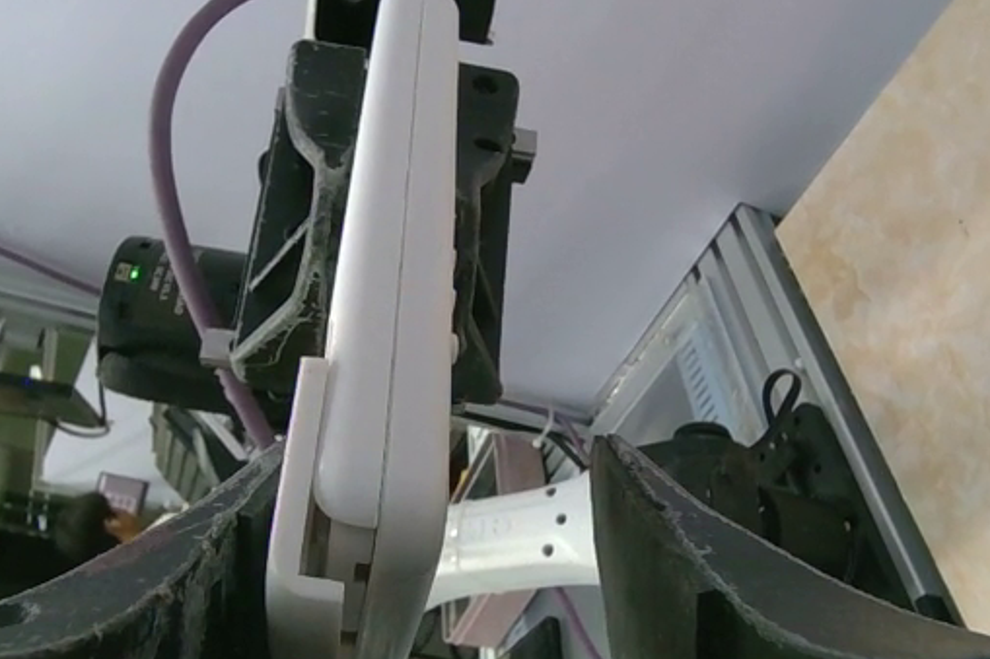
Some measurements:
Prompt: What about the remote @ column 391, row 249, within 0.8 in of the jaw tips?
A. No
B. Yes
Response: A.

